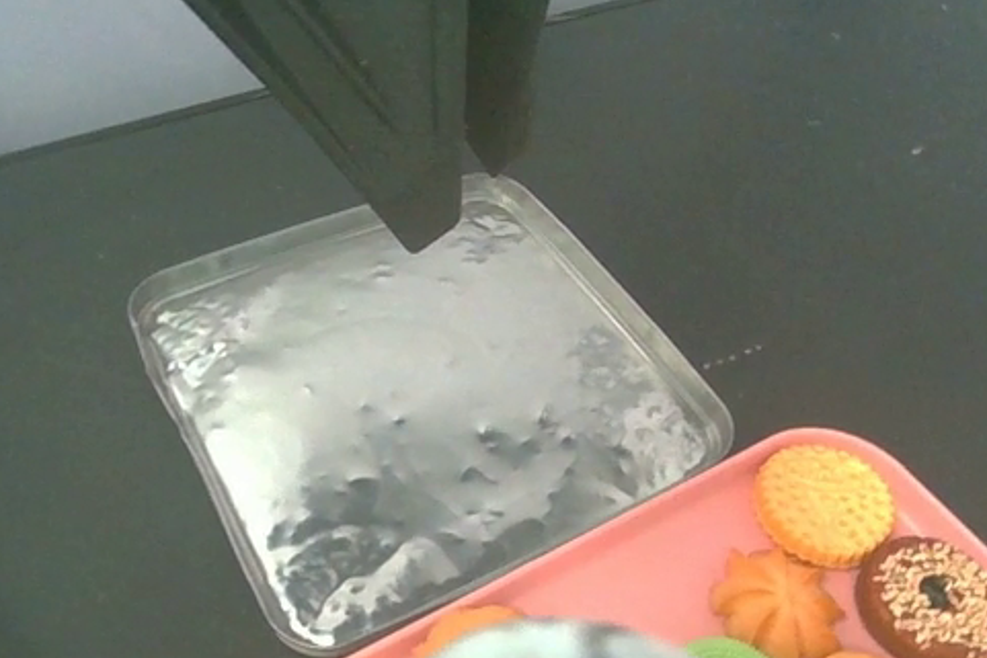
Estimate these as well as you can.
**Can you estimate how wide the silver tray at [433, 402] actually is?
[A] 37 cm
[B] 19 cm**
B

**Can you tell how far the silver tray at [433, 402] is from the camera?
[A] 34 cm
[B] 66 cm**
A

